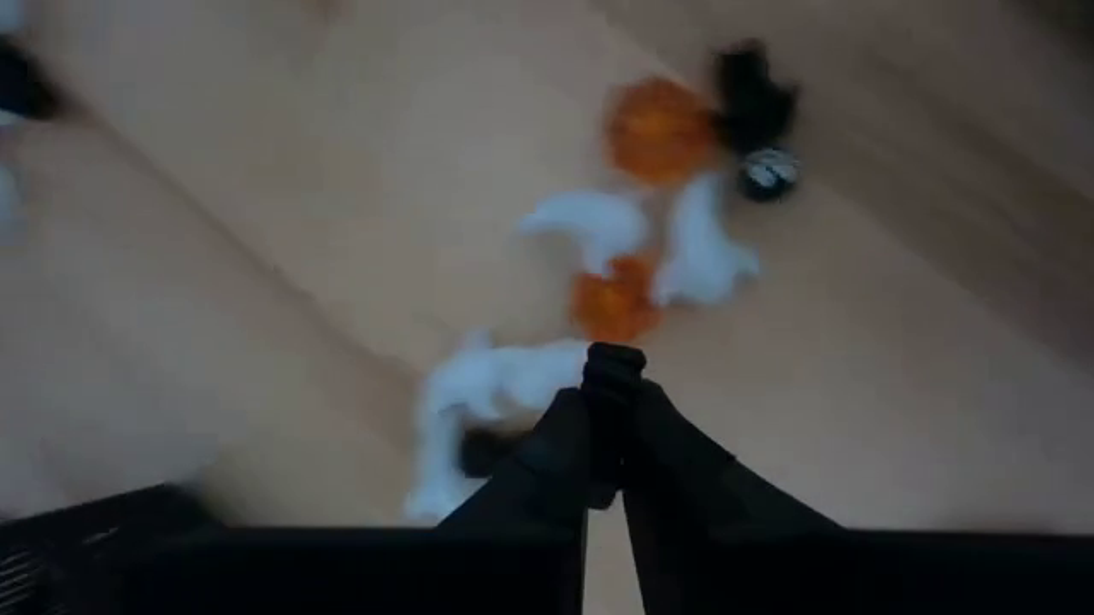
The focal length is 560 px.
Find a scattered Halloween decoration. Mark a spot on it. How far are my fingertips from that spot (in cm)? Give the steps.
Where the fingertips would meet: pixel (602, 404), depth ≈ 10.9 cm
Scattered Halloween decoration: pixel (662, 142), depth ≈ 13.3 cm
Forward = object depth − fingertip depth = 13.3 − 10.9 = 2.4 cm
Right of the fingertips ≈ 1.7 cm
Down from the fingertips ≈ -5.8 cm
Distance = √(forward² + right² + down²) = √(2.4² + 1.7² + (-5.8)²) = 6.5 cm
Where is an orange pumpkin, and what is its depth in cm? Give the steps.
Pixel: (612, 313)
Edges: (572, 307), (648, 296)
Span in pixels = √((648 − 572)² + (307 − 296)²) = 77 px
Physical span ≈ 1.9 cm
Depth = focal length × physical span / span in pixels = 560 × 1.9 / 77 = 13.8 cm
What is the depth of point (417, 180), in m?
0.16
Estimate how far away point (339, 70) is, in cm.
15.9
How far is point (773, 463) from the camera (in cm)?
14.4
